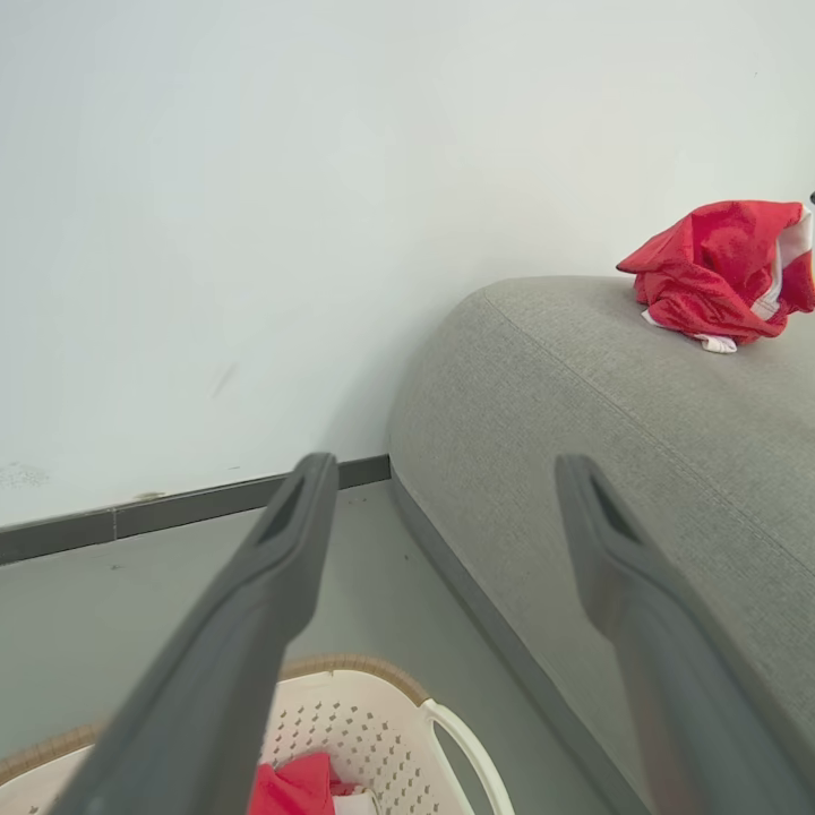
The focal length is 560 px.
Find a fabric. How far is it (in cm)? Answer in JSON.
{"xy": [721, 273], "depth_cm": 46.5}
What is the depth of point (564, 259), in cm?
66.6
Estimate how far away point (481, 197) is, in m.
0.545
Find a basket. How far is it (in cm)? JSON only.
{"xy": [353, 711], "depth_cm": 39.0}
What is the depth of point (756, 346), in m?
0.509
